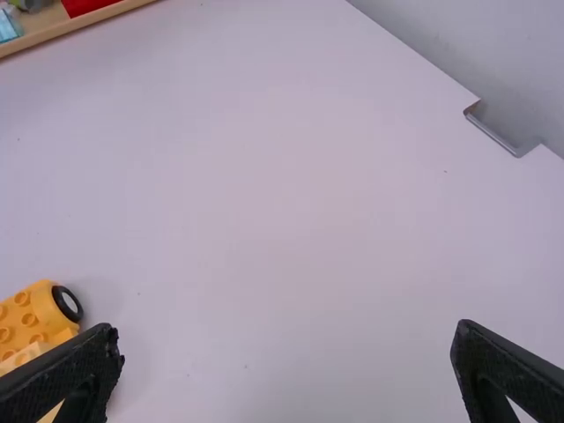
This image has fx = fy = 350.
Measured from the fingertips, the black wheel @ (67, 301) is 0.19 m away.
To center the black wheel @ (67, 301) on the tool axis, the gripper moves 0.14 m to the left and 0.08 m down.
